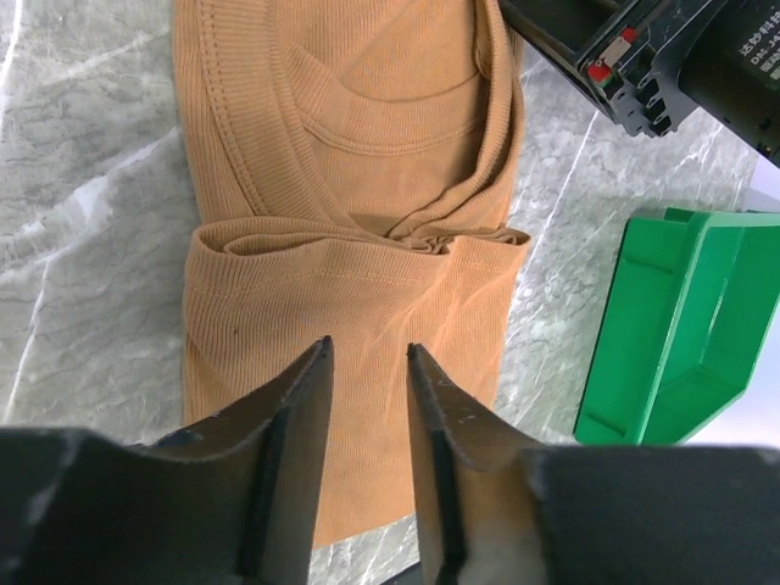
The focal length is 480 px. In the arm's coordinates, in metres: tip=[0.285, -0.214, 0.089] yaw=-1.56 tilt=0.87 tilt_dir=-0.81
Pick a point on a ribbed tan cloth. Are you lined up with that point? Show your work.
Ribbed tan cloth: pixel (354, 127)
Where the gripper would land if lowered straight down: (284, 306)
Gap right in the image ≈ 0.046 m
Gap up in the image ≈ 0.067 m
Image right, in the arm's axes = (cos(yaw), sin(yaw)) = (cos(-1.56), sin(-1.56)) = (0.011, -1.000)
Image up, in the arm's axes = (-sin(yaw), cos(yaw)) = (1.000, 0.011)
Move = gap right × image right + gap up × image up = 0.046 × (0.011, -1.000) + 0.067 × (1.000, 0.011) = (0.068, -0.045) m
New position = tip + move = (0.285, -0.214) + (0.068, -0.045) = (0.353, -0.259) m
Distance to move = √(0.068² + (-0.045)²) = 0.082 m
Lined up (within 0.02 m)? 0.082 ≥ 0.02, so no
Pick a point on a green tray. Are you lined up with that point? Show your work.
Green tray: pixel (664, 347)
Where the gripper would land if lowered straight down: (284, 306)
Gap right in the image ≈ 0.307 m
Gap up in the image ≈ -0.095 m
Image right, in the arm's axes = (cos(yaw), sin(yaw)) = (cos(-1.56), sin(-1.56)) = (0.011, -1.000)
Image up, in the arm's axes = (-sin(yaw), cos(yaw)) = (1.000, 0.011)
Move = gap right × image right + gap up × image up = 0.307 × (0.011, -1.000) + (-0.095) × (1.000, 0.011) = (-0.092, -0.308) m
New position = tip + move = (0.285, -0.214) + (-0.092, -0.308) = (0.193, -0.522) m
Distance to move = √((-0.092)² + (-0.308)²) = 0.321 m
Lined up (within 0.02 m)? 0.321 ≥ 0.02, so no
